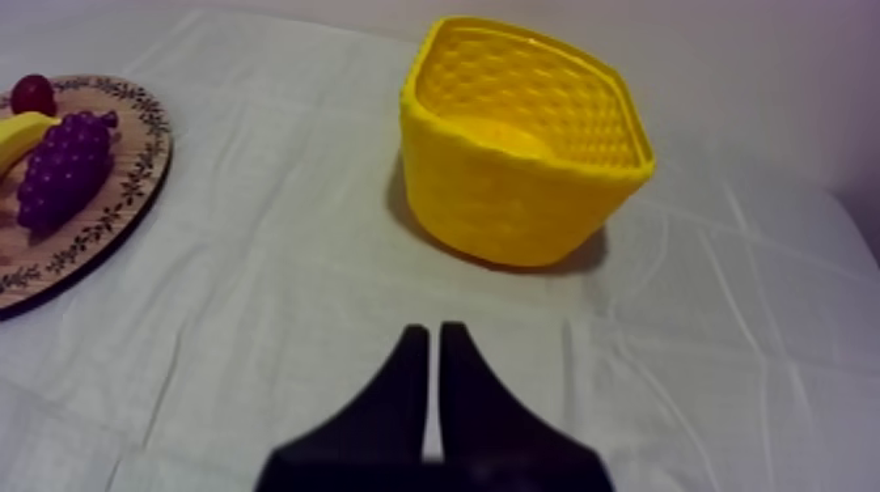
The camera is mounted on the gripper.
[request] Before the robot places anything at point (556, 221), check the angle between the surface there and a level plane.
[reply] ~83°
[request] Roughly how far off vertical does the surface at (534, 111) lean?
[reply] ~11°
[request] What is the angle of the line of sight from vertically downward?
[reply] ~45°
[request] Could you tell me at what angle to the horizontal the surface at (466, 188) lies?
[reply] ~80°
